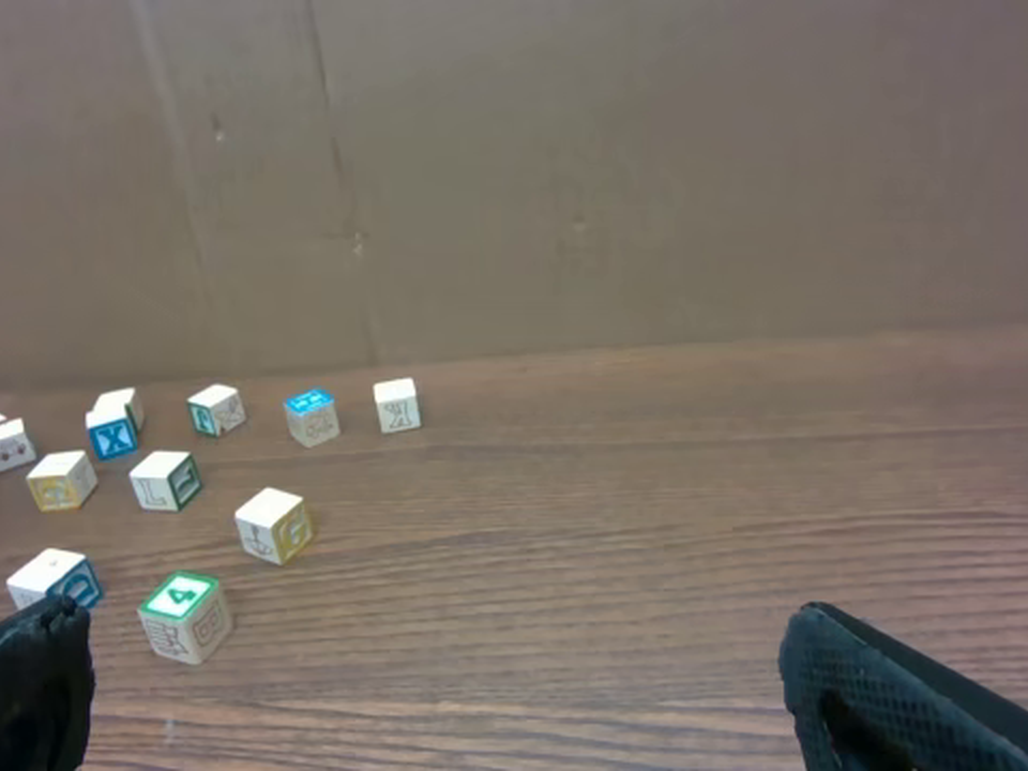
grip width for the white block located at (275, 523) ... 46 millimetres.
